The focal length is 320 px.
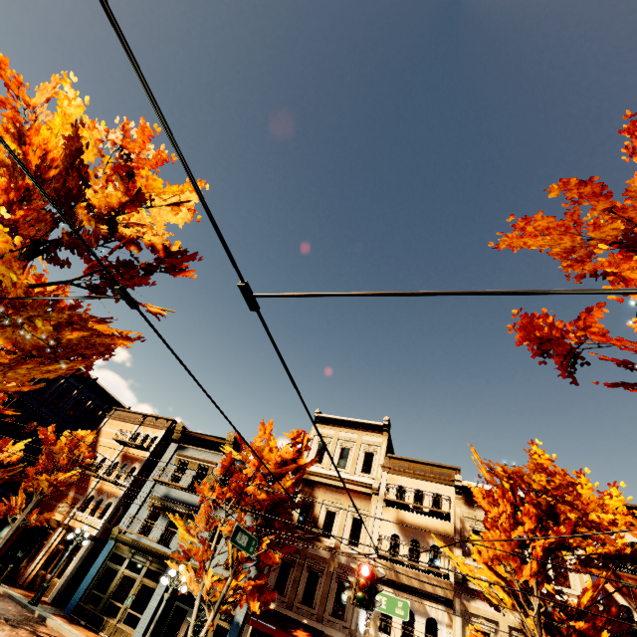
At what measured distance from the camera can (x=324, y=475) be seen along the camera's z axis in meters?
19.7

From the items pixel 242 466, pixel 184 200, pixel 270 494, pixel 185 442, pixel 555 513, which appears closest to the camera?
pixel 184 200

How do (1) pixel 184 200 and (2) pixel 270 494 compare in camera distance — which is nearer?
(1) pixel 184 200

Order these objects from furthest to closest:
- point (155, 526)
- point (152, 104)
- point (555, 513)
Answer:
point (155, 526) > point (555, 513) > point (152, 104)

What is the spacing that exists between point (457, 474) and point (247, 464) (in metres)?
11.8

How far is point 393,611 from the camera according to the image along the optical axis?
9703 mm

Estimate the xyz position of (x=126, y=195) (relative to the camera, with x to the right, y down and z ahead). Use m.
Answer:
(-3.50, -2.24, 5.81)

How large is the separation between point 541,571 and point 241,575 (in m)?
12.8

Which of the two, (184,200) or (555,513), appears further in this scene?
(555,513)

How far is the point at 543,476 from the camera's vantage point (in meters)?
10.5

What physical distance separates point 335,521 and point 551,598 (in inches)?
396

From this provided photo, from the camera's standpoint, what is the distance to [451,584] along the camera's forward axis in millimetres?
14891

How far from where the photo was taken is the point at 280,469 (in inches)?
662

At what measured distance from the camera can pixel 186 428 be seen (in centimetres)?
2488

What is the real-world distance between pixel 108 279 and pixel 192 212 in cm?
248

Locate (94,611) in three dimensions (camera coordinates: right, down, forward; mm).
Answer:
(-12233, 15976, 17359)

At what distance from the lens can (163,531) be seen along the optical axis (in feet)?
60.7

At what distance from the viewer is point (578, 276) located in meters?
6.16

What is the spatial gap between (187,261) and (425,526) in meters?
17.9

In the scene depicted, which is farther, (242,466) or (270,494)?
(242,466)

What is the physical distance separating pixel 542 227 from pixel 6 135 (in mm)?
9587

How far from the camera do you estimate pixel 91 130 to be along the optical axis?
18.1 feet

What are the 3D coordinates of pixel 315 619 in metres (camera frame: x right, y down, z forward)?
(-0.17, 14.34, 15.17)
